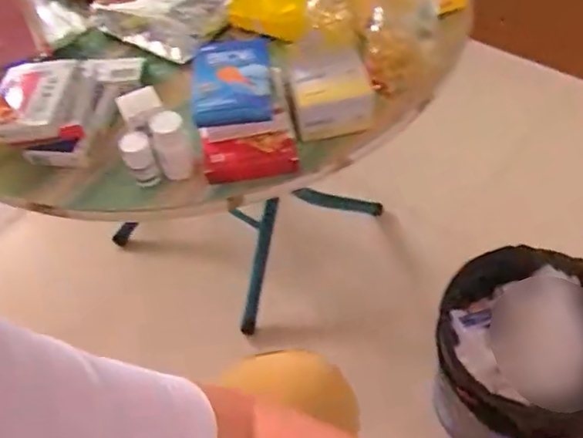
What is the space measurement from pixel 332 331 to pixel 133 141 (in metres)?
0.574

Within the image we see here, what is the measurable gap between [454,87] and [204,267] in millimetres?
665

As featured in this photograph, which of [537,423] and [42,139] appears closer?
[42,139]

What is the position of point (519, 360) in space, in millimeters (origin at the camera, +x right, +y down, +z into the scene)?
(270, 168, 674)

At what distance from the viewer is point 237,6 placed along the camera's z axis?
2.025ft

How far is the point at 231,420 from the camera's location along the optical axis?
33.8 cm

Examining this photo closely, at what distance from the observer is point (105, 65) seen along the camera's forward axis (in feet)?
1.932

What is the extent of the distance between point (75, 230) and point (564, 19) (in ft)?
3.444

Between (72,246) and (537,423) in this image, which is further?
(72,246)

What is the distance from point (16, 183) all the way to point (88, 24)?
24.0 cm

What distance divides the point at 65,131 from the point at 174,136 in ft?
0.336

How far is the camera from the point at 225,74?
50.2cm

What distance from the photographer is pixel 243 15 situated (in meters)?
0.626

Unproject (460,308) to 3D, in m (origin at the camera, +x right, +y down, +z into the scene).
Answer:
(0.222, 0.118, 0.747)

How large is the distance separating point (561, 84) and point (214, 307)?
3.070 feet

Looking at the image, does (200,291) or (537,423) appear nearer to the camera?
(537,423)

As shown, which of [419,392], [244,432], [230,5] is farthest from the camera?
[419,392]

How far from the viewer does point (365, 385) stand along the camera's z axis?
941 mm

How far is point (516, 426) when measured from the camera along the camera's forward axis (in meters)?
0.663

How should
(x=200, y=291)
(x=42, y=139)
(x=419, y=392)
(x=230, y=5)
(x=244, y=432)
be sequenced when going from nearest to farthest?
(x=244, y=432)
(x=42, y=139)
(x=230, y=5)
(x=419, y=392)
(x=200, y=291)

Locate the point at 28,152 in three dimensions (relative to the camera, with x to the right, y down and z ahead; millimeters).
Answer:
(-248, -63, 538)

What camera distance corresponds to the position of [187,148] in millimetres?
500

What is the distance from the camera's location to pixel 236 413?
341mm
